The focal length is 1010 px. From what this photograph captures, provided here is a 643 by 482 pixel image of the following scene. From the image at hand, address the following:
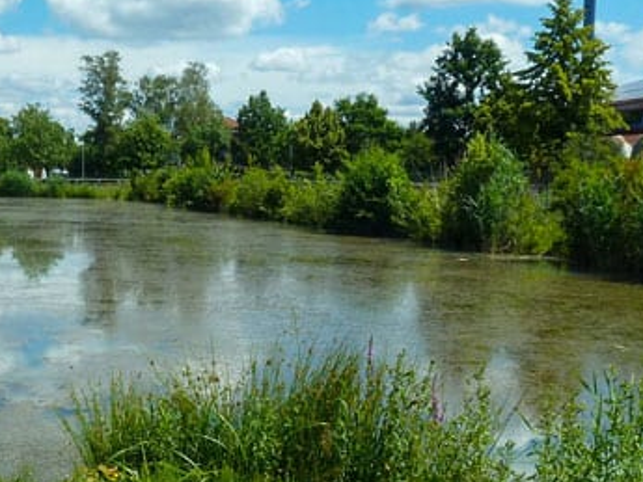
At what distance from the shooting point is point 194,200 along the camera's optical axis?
56946 millimetres

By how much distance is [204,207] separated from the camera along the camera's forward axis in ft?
181

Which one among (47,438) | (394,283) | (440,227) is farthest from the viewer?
(440,227)

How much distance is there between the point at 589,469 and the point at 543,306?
10.8 metres

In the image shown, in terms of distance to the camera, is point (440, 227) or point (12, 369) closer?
point (12, 369)

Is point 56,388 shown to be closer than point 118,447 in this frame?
No

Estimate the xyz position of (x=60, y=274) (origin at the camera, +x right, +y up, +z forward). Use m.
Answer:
(-5.20, -0.67, 19.80)

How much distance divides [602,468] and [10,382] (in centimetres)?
583

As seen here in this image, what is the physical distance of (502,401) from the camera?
30.2 feet

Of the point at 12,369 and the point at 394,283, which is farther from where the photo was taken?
the point at 394,283

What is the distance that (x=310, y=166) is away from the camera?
67.5 meters

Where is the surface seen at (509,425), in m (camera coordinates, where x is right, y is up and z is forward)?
(1.52, -1.51, 8.36)

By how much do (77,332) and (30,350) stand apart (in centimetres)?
137

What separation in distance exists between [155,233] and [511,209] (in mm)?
12341

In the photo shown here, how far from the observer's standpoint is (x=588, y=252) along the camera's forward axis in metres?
24.2

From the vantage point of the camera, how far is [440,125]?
57.5 meters

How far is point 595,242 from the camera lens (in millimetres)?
23701

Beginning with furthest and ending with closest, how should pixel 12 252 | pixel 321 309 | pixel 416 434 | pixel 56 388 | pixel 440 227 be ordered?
pixel 440 227 > pixel 12 252 > pixel 321 309 > pixel 56 388 > pixel 416 434

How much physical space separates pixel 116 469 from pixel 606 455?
9.50 feet

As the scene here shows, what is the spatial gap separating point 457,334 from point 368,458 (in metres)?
7.43

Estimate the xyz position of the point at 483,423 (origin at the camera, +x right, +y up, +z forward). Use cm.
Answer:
(100, -114, 635)

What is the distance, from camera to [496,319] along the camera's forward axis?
48.8ft

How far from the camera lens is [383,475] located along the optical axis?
6.01 metres
